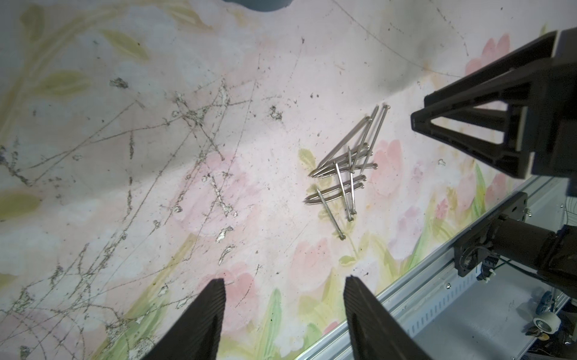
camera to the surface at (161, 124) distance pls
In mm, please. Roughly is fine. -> 148 mm
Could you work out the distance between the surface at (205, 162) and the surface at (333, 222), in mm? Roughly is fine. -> 147 mm
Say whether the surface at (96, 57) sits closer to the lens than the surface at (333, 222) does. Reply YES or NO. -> YES
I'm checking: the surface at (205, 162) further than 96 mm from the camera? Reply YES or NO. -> YES
